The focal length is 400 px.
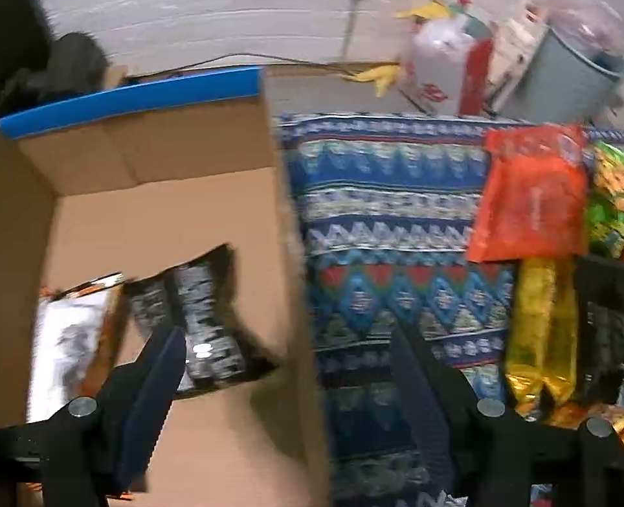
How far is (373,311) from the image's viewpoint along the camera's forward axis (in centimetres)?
27.8

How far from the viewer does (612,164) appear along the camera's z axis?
0.308 metres

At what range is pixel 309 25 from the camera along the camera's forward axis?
80.9 cm

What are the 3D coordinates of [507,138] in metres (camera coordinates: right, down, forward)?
(0.191, -0.107, 0.340)

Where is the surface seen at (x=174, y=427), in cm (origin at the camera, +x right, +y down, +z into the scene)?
(-9.5, 12.5, 25.1)

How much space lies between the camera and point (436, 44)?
25.81 inches

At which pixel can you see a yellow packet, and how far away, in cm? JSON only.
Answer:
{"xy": [544, 333], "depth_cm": 25.6}

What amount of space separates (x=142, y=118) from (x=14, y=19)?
2.185 feet

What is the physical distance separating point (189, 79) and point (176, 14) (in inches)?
26.85

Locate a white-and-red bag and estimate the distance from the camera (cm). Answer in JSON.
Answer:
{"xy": [450, 61], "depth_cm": 66.5}

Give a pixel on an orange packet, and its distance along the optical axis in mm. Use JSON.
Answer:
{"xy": [534, 197], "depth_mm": 294}

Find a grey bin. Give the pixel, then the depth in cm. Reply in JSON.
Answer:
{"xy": [579, 74], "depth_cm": 68.3}

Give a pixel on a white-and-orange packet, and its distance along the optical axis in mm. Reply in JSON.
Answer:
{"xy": [68, 339], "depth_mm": 225}

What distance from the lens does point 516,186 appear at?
1.010 ft

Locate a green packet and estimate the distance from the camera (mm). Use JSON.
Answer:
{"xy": [612, 203], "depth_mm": 299}

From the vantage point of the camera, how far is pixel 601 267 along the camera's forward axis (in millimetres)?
234

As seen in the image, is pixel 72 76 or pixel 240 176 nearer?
pixel 240 176

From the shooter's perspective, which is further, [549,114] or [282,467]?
[549,114]

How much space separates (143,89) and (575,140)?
37.0 cm

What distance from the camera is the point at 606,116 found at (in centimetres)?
95.7

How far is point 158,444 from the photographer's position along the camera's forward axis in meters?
0.244

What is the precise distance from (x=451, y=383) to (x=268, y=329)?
8.15 inches

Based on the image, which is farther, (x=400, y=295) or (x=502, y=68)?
(x=502, y=68)
